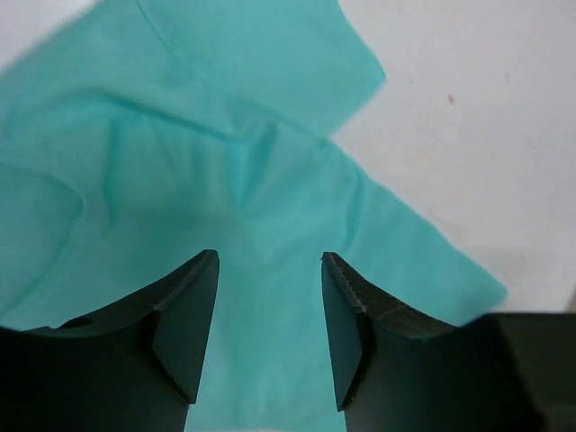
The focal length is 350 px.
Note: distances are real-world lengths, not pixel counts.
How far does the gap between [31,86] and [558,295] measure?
2.408ft

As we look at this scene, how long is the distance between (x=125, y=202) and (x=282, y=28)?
7.01 inches

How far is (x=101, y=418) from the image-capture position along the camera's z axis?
62 mm

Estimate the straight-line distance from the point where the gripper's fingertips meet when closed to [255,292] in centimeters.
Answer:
19.9

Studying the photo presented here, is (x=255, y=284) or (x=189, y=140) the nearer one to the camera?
(x=189, y=140)

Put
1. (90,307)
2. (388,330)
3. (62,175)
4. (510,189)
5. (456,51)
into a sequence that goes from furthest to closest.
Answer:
(510,189)
(456,51)
(90,307)
(62,175)
(388,330)

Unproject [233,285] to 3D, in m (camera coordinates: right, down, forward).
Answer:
(-0.044, 0.062, 0.329)

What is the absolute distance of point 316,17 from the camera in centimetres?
27.3

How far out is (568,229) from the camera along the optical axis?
20.24 inches

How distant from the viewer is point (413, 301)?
434 millimetres

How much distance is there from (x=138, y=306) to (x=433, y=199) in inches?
14.37

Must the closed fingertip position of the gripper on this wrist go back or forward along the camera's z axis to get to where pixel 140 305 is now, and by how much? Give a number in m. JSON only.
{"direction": "back", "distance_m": 0.062}

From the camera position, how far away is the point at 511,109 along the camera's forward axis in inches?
15.24

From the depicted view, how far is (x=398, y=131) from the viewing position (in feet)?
1.113

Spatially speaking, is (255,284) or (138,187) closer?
(138,187)

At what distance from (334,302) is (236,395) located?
0.321m

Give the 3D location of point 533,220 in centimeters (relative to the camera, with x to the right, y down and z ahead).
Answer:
(34.0, 0.1, 47.2)

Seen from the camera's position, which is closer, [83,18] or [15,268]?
[83,18]

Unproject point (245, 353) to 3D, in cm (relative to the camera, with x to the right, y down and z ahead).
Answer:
(-3.7, 13.8, 36.3)

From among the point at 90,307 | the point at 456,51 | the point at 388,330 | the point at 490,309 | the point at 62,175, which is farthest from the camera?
the point at 490,309

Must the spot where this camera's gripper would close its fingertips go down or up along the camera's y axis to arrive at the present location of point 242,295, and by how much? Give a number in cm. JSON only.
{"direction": "down", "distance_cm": 5.6}

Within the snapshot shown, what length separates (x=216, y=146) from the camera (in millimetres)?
276

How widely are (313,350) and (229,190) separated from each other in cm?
21.7

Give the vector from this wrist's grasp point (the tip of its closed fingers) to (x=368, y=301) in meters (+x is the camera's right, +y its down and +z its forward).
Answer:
(0.028, 0.004, -0.059)

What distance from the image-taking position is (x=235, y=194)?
29.7 centimetres

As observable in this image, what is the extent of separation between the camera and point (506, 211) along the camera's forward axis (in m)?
0.443

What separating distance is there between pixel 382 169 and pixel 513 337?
12.99 inches
